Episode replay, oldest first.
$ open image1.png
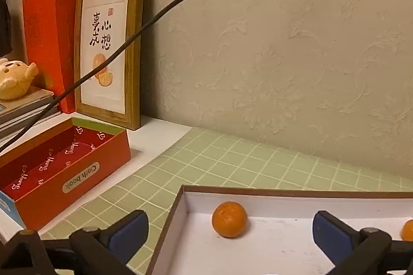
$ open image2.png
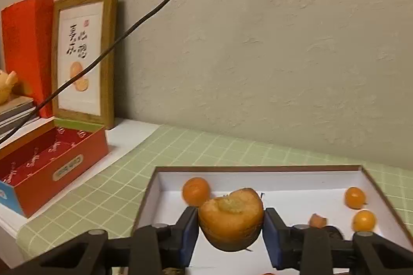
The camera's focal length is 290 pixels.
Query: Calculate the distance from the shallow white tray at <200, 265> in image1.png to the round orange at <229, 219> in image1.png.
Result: 6.3 centimeters
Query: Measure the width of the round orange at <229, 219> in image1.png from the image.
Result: About 4.4 centimeters.
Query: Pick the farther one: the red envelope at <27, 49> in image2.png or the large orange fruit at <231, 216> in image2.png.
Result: The red envelope is the more distant one.
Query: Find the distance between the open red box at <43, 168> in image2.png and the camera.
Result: I'd estimate 39.3 centimeters.
